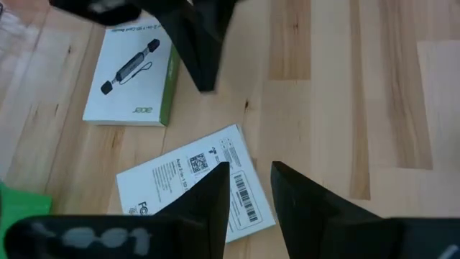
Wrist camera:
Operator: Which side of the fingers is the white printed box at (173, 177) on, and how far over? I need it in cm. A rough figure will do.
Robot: It's 6 centimetres to the left.
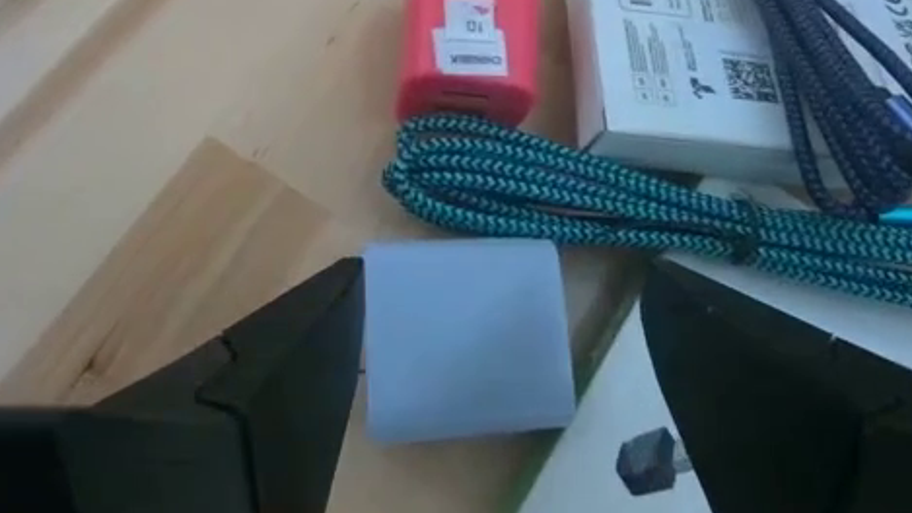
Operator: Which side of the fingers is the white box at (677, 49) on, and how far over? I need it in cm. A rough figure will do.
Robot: It's 5 centimetres to the right.
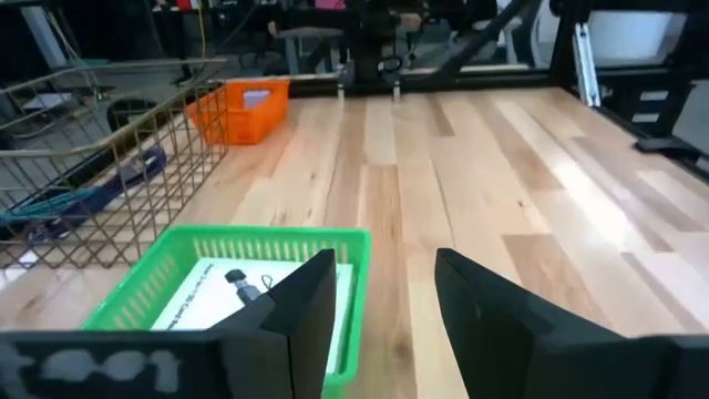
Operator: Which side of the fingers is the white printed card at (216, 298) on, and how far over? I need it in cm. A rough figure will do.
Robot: It's 10 centimetres to the left.
